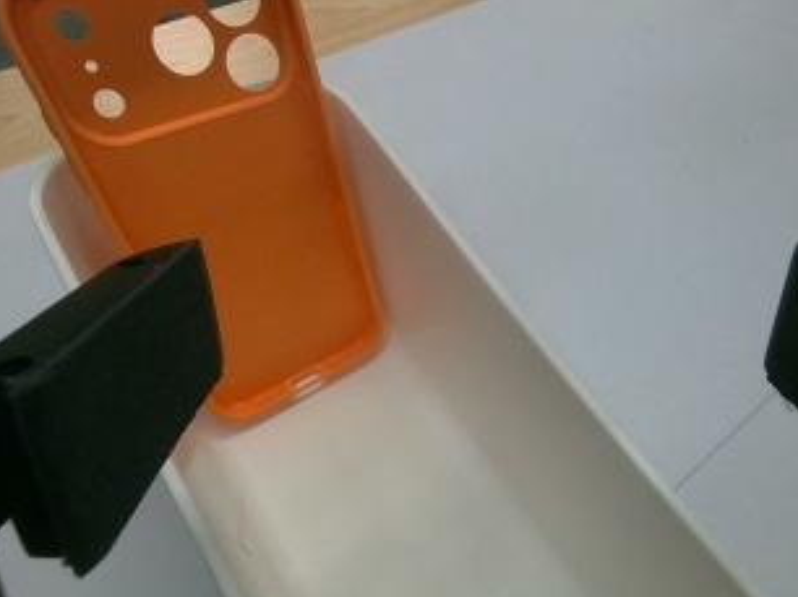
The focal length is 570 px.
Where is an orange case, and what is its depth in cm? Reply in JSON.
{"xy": [202, 152], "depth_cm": 17.5}
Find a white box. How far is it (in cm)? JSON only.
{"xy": [439, 496], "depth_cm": 21.7}
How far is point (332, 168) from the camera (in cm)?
19.7
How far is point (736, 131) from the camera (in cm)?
35.3
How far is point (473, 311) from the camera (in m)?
0.174
